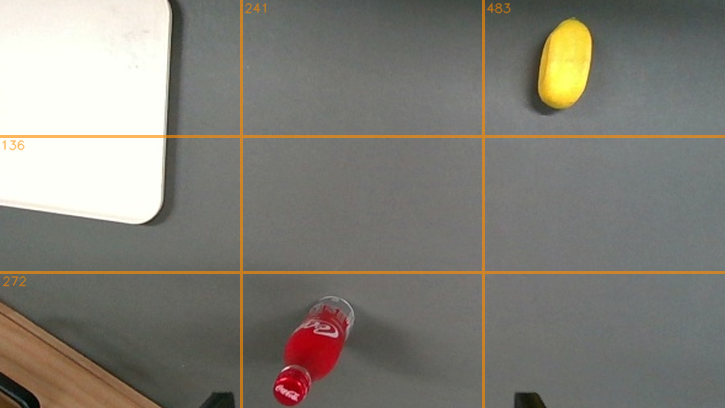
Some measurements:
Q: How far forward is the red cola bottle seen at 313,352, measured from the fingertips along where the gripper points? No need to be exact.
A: ~27 cm
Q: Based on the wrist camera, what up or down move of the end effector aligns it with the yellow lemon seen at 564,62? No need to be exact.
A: 19 cm up
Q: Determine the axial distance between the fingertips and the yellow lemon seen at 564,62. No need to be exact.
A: ~34 cm
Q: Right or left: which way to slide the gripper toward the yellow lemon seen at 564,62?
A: right
